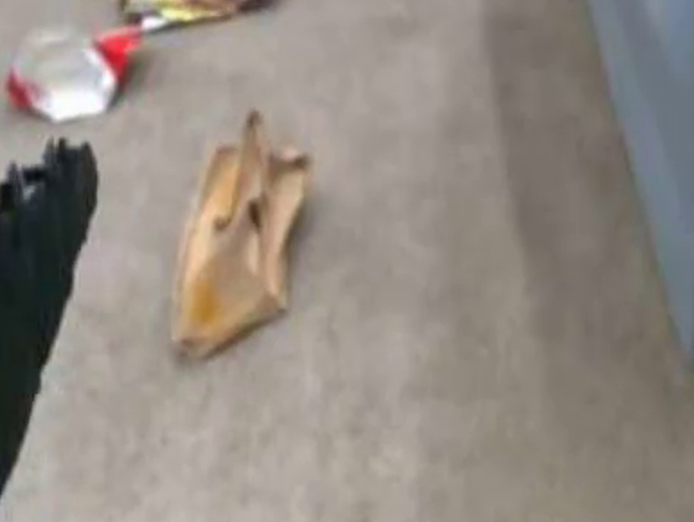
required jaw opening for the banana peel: 93 mm
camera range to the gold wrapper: 1103 mm
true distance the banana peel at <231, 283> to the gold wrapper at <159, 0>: 469 mm
